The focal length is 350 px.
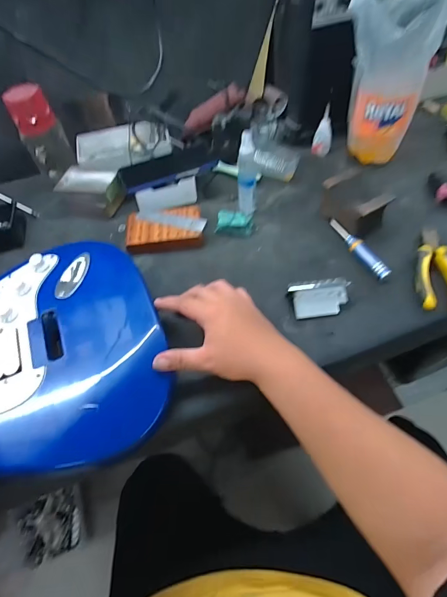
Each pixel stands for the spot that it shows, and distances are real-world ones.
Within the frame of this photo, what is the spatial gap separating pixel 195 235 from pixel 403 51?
424 millimetres

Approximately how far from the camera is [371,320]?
467mm

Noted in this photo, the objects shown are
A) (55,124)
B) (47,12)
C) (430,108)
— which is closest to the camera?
(47,12)

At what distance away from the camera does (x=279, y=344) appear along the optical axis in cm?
40.1

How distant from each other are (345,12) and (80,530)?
4.107 feet

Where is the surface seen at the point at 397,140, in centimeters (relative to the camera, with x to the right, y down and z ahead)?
(31.7, -28.8, 63.5)

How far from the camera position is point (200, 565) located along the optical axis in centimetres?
60.8

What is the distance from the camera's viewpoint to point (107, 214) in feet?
2.014

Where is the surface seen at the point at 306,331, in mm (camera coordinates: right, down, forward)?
(110, 44, 464)

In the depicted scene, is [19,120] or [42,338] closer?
[42,338]

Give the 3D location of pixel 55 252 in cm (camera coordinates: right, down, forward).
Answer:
(-24.8, -6.8, 51.4)

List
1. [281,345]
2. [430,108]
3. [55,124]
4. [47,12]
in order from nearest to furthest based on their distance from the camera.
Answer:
1. [281,345]
2. [47,12]
3. [55,124]
4. [430,108]

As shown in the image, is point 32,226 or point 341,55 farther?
point 32,226

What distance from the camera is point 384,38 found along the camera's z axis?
0.503m

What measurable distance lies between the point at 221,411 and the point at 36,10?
3.220ft

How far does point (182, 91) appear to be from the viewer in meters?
0.693

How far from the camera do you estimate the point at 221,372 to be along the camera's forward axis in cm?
39.8

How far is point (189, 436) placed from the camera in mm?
1050

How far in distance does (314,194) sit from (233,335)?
0.360m

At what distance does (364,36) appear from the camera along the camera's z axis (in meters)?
0.527

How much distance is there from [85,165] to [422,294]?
601 mm

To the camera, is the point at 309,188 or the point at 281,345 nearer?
the point at 281,345

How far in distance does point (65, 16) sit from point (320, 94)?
438 millimetres
